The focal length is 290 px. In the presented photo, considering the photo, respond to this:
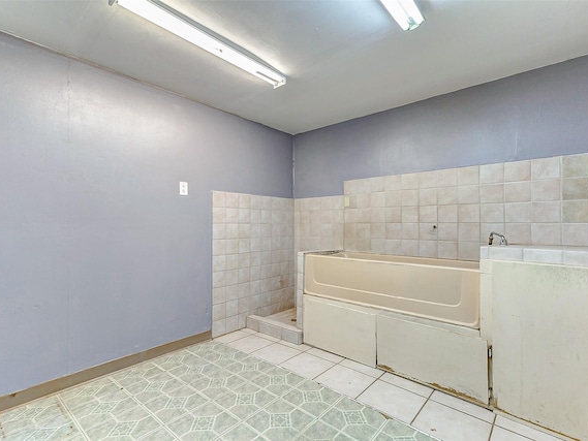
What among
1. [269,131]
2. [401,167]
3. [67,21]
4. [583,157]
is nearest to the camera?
[67,21]

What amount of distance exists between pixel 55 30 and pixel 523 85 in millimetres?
3297

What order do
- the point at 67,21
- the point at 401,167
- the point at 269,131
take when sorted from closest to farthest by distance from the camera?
1. the point at 67,21
2. the point at 401,167
3. the point at 269,131

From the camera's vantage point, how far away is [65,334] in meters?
1.93

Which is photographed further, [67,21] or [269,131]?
[269,131]

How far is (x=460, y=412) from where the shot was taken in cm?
172

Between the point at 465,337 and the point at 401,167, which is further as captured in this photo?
the point at 401,167

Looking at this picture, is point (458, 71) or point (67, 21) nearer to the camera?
point (67, 21)

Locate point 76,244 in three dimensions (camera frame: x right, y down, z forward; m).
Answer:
(-1.53, 0.17, 1.99)

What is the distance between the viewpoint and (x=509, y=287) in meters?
1.72

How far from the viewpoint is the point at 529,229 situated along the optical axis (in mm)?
2218

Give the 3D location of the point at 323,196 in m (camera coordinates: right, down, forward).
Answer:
(0.36, -0.29, 3.53)

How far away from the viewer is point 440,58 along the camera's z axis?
2.07 metres

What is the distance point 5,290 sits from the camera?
5.65ft

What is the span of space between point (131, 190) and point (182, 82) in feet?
3.24

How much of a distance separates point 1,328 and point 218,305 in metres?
1.56

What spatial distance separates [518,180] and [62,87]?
134 inches

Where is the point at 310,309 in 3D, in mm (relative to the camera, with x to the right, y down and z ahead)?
(152, 835, 2697)

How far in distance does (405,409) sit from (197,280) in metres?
1.95

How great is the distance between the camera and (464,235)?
2522 millimetres

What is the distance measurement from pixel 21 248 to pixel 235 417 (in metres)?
1.69

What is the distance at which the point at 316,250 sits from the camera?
3.28 metres

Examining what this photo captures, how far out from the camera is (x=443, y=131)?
266 cm
